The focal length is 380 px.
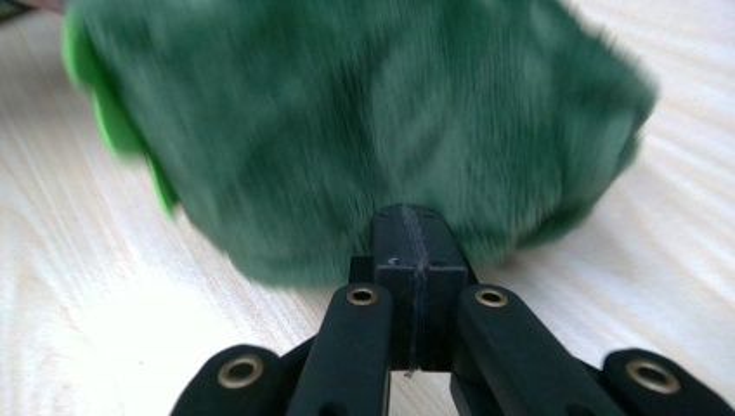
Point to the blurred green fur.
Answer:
(373, 122)

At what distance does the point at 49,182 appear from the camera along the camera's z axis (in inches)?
6.65

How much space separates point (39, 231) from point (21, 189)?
2.9 centimetres

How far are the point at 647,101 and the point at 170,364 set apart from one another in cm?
15.5

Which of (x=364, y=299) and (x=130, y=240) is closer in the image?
(x=364, y=299)

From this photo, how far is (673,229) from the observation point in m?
0.129

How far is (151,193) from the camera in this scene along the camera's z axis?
6.29 inches

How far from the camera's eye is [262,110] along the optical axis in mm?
112

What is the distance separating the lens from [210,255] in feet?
0.465

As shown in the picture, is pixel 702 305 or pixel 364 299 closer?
pixel 364 299

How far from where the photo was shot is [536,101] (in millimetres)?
114

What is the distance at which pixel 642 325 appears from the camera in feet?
0.378

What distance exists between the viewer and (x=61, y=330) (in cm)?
13.3

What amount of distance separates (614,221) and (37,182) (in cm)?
24.1

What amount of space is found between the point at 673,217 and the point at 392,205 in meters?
0.104

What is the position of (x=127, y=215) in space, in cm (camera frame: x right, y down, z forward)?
(-9.9, 0.3, 15.5)

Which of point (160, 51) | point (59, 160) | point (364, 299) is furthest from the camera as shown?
point (59, 160)

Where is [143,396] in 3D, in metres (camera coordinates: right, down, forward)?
(-0.071, 0.060, 0.119)
